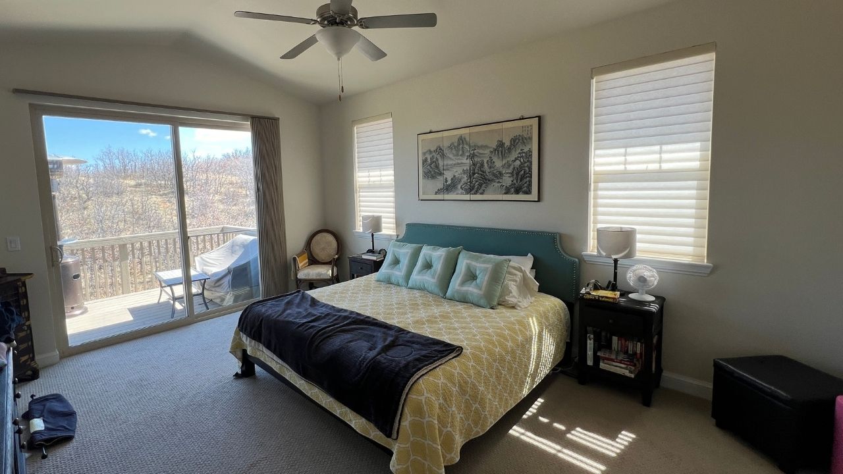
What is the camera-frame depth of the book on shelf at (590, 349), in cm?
299.6
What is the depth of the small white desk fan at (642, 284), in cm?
285.4
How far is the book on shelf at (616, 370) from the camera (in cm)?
284.0
